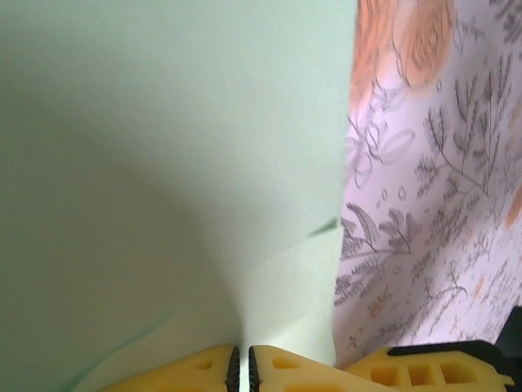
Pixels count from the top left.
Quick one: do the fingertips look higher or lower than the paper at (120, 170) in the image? lower
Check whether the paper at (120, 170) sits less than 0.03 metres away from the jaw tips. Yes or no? no
